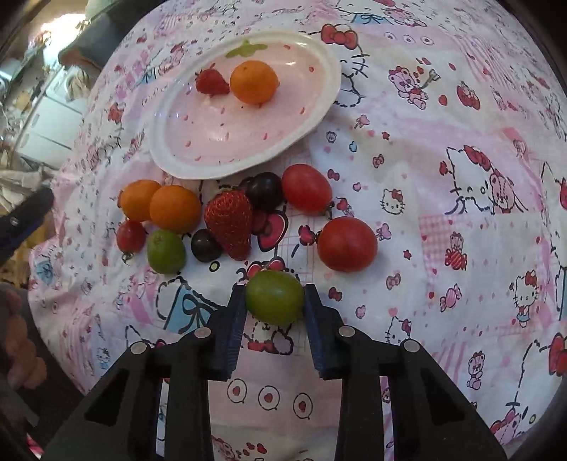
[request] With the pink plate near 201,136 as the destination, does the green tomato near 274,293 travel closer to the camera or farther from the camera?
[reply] farther
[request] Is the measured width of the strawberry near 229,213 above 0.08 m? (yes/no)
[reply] No
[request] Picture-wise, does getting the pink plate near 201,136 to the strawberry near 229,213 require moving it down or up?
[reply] down
